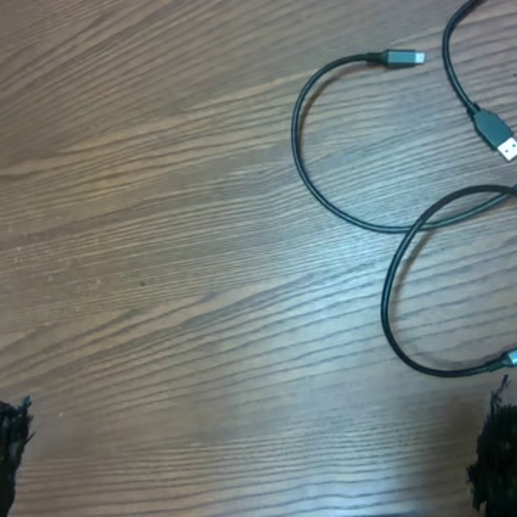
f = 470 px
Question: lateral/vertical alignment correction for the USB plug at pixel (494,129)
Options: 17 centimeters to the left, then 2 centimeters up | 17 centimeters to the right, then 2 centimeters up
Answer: 17 centimeters to the right, then 2 centimeters up

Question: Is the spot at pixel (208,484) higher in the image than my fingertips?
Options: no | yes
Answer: no

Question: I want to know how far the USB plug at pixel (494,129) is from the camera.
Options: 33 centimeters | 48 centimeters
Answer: 33 centimeters

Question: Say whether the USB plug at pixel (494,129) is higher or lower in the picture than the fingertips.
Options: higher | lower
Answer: higher

